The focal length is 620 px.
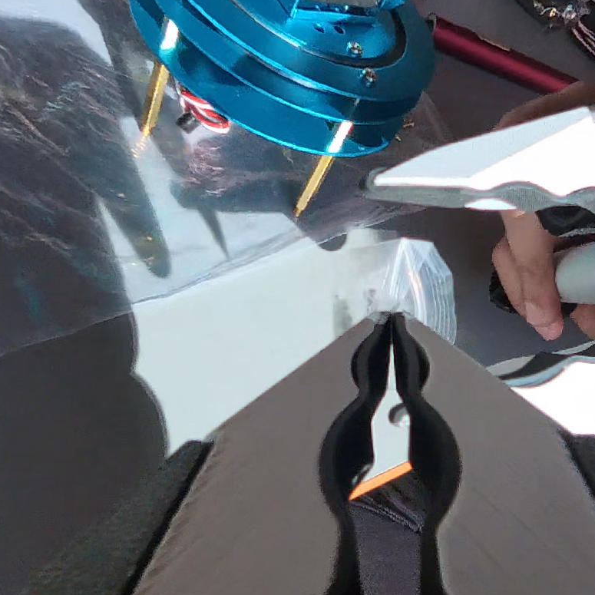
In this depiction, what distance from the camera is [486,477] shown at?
0.082 meters

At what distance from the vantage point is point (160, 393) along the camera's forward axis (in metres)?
0.220

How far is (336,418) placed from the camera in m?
0.098

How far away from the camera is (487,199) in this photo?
158mm

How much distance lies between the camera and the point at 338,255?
293mm

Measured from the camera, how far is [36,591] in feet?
0.243

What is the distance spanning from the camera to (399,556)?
0.363 meters
